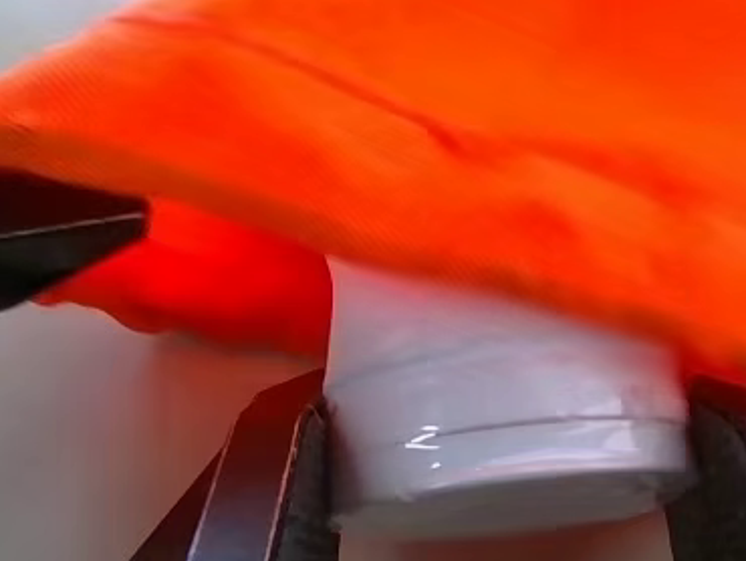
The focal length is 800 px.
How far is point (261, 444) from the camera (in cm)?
7.2
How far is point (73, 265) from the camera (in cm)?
8.7
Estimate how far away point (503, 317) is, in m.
0.077
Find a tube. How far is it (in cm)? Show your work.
Location: (505, 418)
Edge pixels: (328, 399), (685, 435)
Apparent span = sqrt((685 - 328)^2 + (435 - 399)^2) = 359 px
True span ≈ 3.5 cm
Distance = focal length * true span / apparent span = 800 * 3.5 / 359 = 7.8 cm
